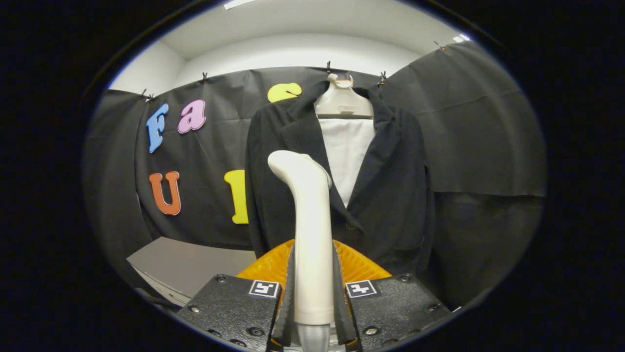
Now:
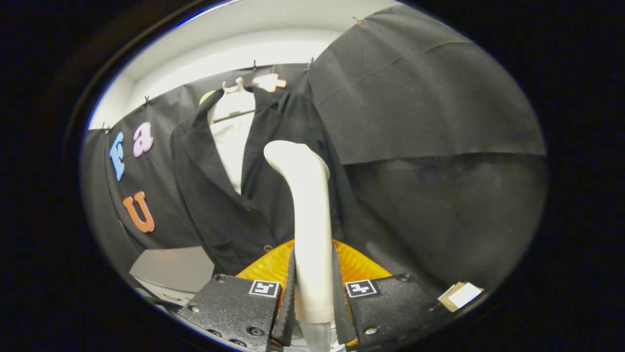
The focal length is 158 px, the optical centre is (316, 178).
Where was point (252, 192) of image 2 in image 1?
[360, 210]
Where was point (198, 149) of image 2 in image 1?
[303, 144]
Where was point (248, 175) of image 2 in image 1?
[363, 190]
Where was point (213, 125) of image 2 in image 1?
[320, 120]
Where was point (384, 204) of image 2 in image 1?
[439, 233]
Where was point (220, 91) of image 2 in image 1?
[326, 83]
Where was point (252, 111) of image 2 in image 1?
[369, 117]
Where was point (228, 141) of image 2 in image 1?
[340, 143]
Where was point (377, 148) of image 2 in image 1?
[450, 179]
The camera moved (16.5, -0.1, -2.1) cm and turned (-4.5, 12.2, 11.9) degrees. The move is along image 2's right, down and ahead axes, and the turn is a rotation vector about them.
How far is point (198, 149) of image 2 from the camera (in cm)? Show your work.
In image 1: (303, 144)
Lens distortion: too large to triangulate
Depth: about 26.0 cm
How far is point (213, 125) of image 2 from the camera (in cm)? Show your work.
In image 1: (320, 120)
Lens distortion: too large to triangulate
Depth: about 29.2 cm
